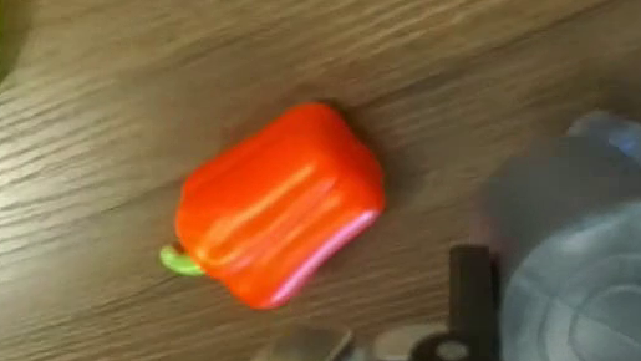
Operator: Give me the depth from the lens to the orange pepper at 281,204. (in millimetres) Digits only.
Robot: 255
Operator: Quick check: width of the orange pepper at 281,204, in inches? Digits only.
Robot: 2.4
